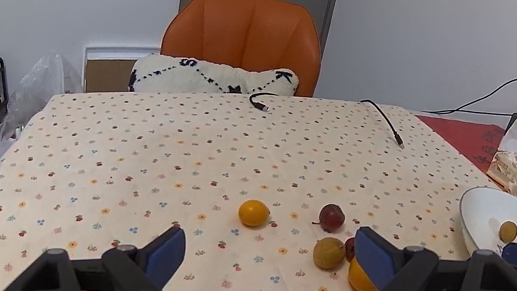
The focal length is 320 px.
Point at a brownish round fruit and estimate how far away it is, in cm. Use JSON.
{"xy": [331, 217], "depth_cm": 28.8}
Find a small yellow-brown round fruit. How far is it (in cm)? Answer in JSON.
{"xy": [254, 213], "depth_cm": 27.5}
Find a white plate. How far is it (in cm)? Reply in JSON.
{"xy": [484, 207], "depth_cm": 34.4}
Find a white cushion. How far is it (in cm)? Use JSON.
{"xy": [154, 73], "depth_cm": 80.9}
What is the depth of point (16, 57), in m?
1.245
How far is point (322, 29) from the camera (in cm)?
180.7
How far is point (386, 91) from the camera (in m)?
1.382
